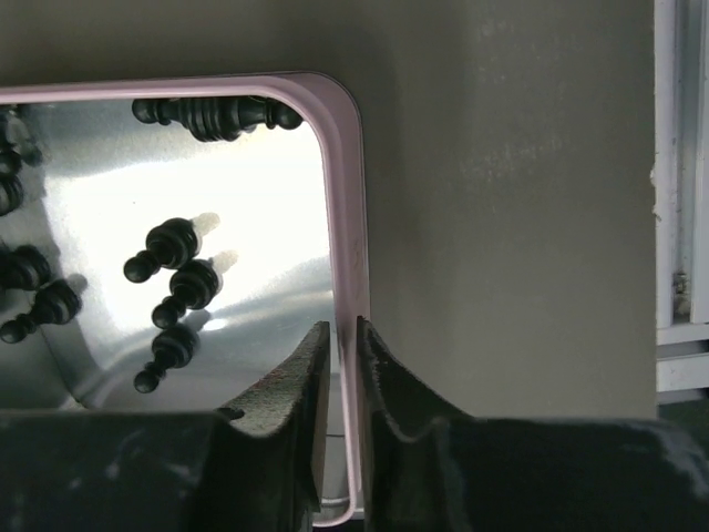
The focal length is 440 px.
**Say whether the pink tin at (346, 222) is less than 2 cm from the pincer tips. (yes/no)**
no

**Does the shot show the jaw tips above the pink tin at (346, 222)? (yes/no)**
no

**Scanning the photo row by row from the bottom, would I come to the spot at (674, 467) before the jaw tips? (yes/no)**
yes

